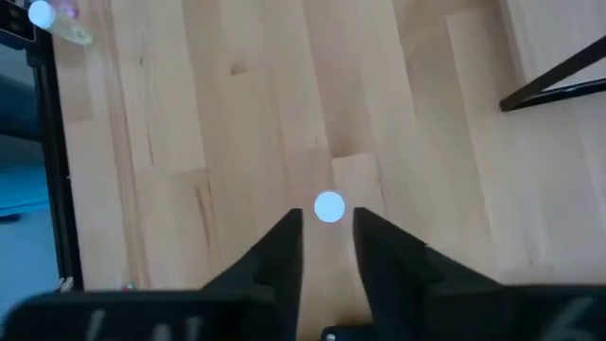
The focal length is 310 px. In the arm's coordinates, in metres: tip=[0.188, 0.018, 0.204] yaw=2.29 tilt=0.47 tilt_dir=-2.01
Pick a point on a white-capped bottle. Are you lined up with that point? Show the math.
White-capped bottle: pixel (329, 206)
Spot straight below the gripper: (353, 200)
Offset right in the picture ~ -0.017 m
Offset up in the picture ~ -0.003 m
Picture right, in the arm's axes = (cos(yaw), sin(yaw)) = (cos(2.29), sin(2.29)) = (-0.659, 0.752)
Picture up, in the arm's axes = (-sin(yaw), cos(yaw)) = (-0.752, -0.659)
Move = offset right * picture right + offset up * picture up = -0.017 * (-0.659, 0.752) + (-0.003) * (-0.752, -0.659) = (0.013, -0.011) m
Goal = tip + move = (0.188, 0.018) + (0.013, -0.011) = (0.201, 0.007) m
Length of the move = sqrt(0.013**2 + (-0.011)**2) = 0.017 m
Lined up (within 0.02 m)? 0.017 < 0.02, so yes
